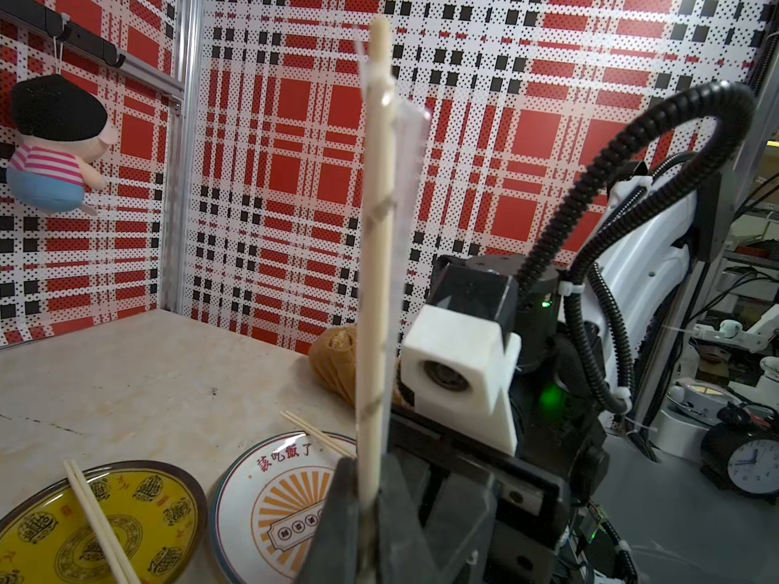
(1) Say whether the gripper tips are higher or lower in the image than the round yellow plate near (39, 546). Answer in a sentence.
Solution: In the image, the gripper tips appear higher than the round yellow plate near (39, 546).
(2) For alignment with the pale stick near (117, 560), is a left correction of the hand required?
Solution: Yes.
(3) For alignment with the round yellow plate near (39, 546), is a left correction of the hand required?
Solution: Yes.
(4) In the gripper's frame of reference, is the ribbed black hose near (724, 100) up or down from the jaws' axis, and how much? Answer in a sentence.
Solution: You'd move 9.1cm up.
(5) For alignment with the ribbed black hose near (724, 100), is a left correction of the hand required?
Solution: No.
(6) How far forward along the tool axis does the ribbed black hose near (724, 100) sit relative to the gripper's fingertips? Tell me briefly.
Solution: About 6.2cm along the axis.
